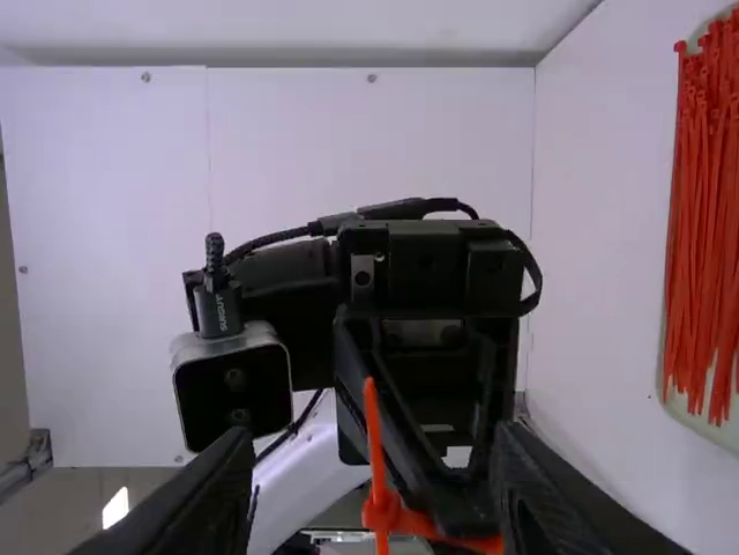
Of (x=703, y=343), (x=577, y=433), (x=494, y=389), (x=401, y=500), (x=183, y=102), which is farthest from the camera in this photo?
(x=183, y=102)

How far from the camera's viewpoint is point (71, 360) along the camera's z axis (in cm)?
86.3

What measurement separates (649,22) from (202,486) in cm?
63.3

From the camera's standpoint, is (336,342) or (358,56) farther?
(358,56)

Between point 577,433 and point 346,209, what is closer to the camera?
point 577,433

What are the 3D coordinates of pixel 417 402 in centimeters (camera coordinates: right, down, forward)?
(1.6, 4.2, 15.9)

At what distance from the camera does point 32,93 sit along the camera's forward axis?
817 millimetres

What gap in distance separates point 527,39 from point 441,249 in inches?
29.47

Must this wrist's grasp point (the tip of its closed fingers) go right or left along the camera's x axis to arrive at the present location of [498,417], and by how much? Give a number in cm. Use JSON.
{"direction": "right", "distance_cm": 3.7}

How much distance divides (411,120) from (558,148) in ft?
0.86

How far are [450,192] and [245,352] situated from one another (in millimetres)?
734

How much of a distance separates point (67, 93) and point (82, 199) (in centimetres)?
19.3

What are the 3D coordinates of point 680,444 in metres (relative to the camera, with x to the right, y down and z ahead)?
(0.309, 0.161, 0.447)

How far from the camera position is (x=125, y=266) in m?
0.85

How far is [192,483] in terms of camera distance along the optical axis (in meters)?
0.07

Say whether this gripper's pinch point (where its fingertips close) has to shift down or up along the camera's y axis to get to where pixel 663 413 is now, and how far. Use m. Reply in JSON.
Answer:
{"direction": "down", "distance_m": 0.103}

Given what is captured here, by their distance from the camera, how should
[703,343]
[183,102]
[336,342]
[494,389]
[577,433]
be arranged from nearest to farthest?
[494,389]
[336,342]
[703,343]
[577,433]
[183,102]

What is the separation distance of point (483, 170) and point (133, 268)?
2.234 feet

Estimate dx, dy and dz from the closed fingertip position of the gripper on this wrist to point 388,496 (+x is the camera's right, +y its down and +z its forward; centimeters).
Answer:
(0.4, 1.9, 1.8)

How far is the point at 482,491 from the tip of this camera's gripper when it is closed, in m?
0.04

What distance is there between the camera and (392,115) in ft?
2.73

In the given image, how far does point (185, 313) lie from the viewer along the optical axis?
0.86m

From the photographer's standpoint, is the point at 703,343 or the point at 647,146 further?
the point at 647,146

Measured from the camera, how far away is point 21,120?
2.692 ft

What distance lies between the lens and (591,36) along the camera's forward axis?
62.7 cm

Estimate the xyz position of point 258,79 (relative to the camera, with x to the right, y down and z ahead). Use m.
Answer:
(-0.206, -0.371, 0.821)

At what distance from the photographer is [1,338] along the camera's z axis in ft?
2.84
